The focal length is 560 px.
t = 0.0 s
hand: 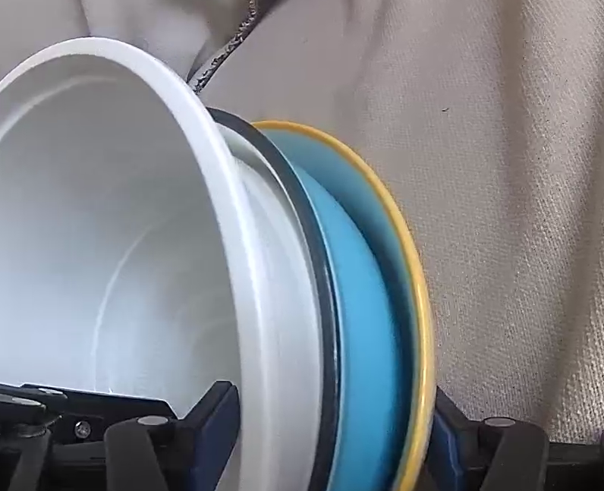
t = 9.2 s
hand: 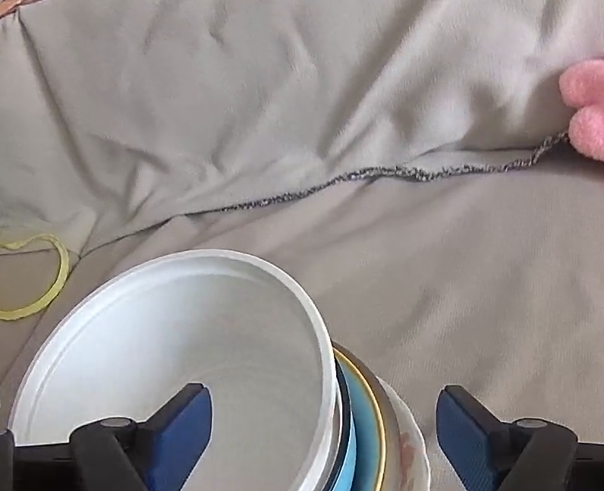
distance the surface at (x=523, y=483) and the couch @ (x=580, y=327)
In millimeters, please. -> It comes to 307 millimeters.
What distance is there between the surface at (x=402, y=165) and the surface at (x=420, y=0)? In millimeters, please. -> Roughly 163 millimeters.
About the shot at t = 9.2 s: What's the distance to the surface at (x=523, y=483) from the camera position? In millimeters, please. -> 71 millimeters from the camera.
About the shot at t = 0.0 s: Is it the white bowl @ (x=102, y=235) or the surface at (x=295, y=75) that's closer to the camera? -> The white bowl @ (x=102, y=235), it seems.
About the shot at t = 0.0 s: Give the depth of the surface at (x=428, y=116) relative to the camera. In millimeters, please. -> Its depth is about 213 millimeters.
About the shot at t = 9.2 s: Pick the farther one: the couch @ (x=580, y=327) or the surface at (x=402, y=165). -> That would be the surface at (x=402, y=165).
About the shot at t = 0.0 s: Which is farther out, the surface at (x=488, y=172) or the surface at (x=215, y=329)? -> It's the surface at (x=488, y=172).
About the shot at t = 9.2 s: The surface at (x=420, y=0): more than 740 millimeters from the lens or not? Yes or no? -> no
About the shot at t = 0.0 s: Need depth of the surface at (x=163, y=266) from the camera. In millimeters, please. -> 156 millimeters from the camera.
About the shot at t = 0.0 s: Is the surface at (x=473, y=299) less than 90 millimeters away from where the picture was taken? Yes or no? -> no
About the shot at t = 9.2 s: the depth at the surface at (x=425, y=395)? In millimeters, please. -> Depth: 335 millimeters.
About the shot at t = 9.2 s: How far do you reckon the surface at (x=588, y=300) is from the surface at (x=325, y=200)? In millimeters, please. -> About 268 millimeters.
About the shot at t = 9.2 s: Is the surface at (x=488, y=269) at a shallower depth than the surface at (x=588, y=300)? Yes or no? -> no
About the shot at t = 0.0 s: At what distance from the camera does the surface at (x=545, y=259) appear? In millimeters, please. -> It's about 146 millimeters away.
